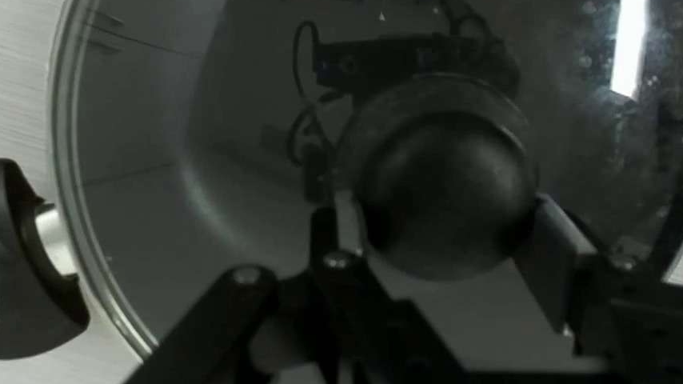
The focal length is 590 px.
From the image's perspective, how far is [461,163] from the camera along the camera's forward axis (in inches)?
5.98

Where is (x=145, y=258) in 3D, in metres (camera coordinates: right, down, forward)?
(-0.075, 0.025, 0.225)

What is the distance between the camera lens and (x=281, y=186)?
217 mm

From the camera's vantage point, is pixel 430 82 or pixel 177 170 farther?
pixel 177 170

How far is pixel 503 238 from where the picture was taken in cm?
15.5

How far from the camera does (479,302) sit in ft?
0.708

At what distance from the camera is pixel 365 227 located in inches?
5.80

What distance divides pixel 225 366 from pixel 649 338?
69mm

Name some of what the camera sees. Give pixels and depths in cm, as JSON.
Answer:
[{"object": "black knob", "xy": [449, 181], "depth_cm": 15.2}, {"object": "lid", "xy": [177, 106], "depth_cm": 21.0}]

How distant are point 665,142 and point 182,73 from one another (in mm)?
173

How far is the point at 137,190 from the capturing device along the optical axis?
21.9 cm

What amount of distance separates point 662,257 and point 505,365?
6.9 centimetres

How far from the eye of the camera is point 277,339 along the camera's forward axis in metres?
0.117

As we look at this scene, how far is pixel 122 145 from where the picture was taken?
21.4cm

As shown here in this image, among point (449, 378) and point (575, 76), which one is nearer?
point (449, 378)

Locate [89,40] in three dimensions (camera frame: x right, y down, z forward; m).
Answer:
(-0.089, -0.053, 0.203)

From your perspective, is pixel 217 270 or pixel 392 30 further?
pixel 217 270

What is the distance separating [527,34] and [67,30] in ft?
0.524
